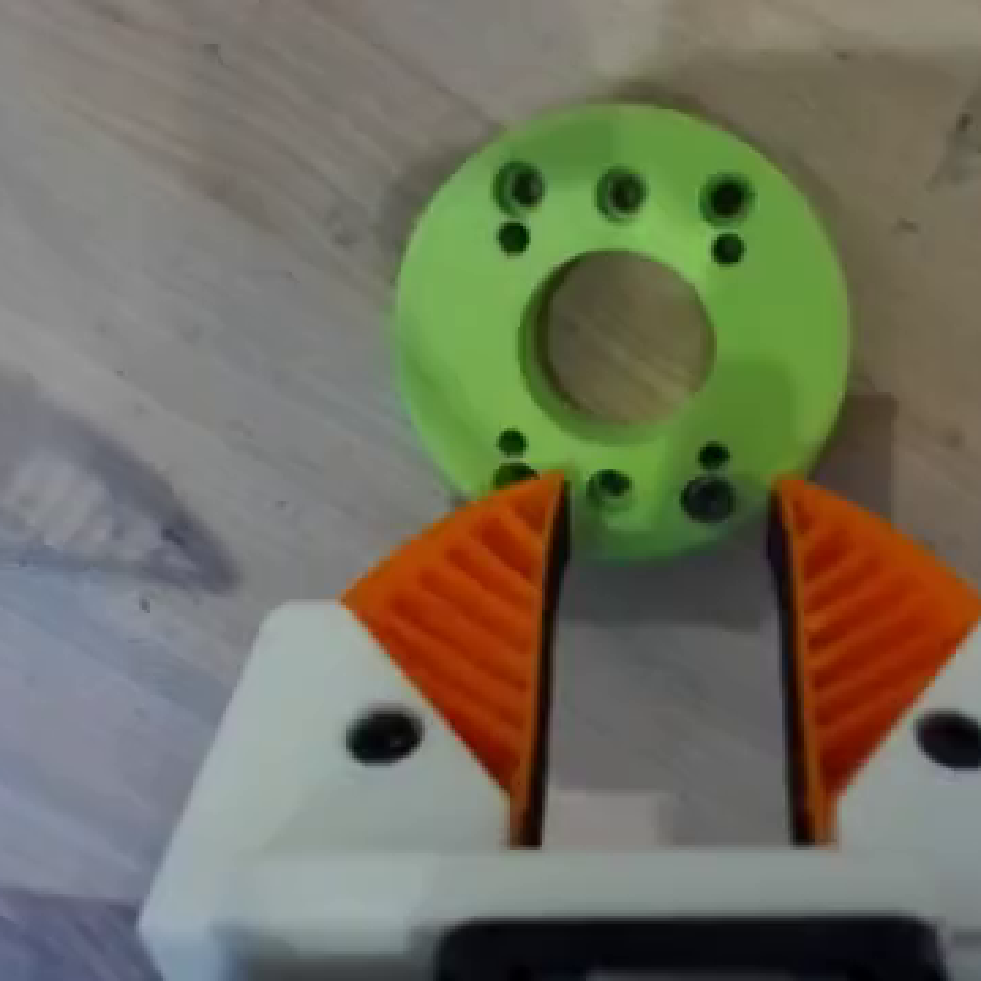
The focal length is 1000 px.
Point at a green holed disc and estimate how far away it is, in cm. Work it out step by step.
Pixel: (609, 178)
Endpoints: (417, 225), (828, 426)
Size in the image = sqrt((828 - 417)**2 + (426 - 225)**2) = 458 px
Real size ~ 9.2 cm
Depth = focal length * real size / size in the image = 1000 * 9.2 / 458 = 20.1 cm
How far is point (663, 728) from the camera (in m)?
0.240
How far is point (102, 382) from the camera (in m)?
0.222
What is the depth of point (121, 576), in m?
0.235
